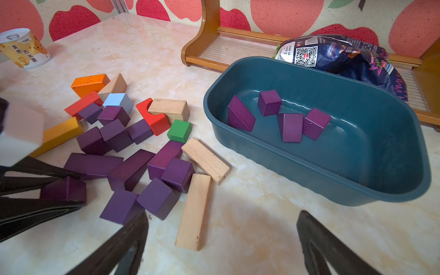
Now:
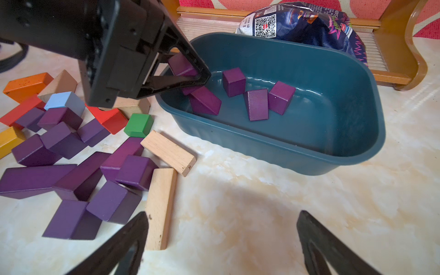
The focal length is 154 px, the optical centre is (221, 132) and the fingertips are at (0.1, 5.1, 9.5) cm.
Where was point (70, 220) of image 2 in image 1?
[123, 207]
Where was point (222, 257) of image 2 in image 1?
[252, 270]
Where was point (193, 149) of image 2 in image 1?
[227, 161]
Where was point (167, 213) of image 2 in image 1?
[203, 216]
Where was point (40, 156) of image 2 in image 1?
[97, 146]
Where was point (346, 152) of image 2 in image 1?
[384, 188]
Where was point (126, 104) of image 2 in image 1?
[171, 111]
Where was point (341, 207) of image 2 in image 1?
[375, 244]
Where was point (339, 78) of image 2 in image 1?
[378, 113]
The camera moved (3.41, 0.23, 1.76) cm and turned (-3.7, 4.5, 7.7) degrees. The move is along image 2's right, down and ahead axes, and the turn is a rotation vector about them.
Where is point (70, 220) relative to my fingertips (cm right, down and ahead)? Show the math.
Match in image 1: (123, 207)
Lens distortion: small
Without the rotation = (123, 207) rotated by (3.7, -4.5, -7.7) degrees = (119, 212)
Shift in x = 119 - 70 = 49 px
Pixels from centre = 119 - 221 = -102 px
Depth = (focal length · move right - pixels from centre · move ahead) / shift = (154 · 3.41 - (-102) · 1.76) / 49 = (525.14 - (-179.52)) / 49 = 704.66 / 49 = 14.4 cm
Right of the camera ≈ -14.1 cm
Down from the camera ≈ 7.7 cm
From the fingertips = (right, down, depth) - fingertips = (-14.1, 7.7, 14.4) - (0.1, 5.1, 9.5) = (-14.2, 2.6, 4.9) cm
Would closing now pinch that exact spot? no
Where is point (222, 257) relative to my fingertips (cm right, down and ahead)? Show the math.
Match in image 1: (252, 270)
Lens distortion: small
Without the rotation = (252, 270) rotated by (3.7, -4.5, -7.7) degrees = (255, 247)
Shift in x = 255 - 222 = 33 px
Pixels from centre = 255 - 221 = 34 px
Depth = (focal length · move right - pixels from centre · move ahead) / shift = (154 · 3.41 - 34 · 1.76) / 33 = (525.14 - 59.84) / 33 = 465.3 / 33 = 14.1 cm
Right of the camera ≈ 0.1 cm
Down from the camera ≈ 10.7 cm
From the fingertips = (right, down, depth) - fingertips = (0.1, 10.7, 14.1) - (0.1, 5.1, 9.5) = (0.0, 5.6, 4.6) cm
Would closing now pinch that exact spot? no
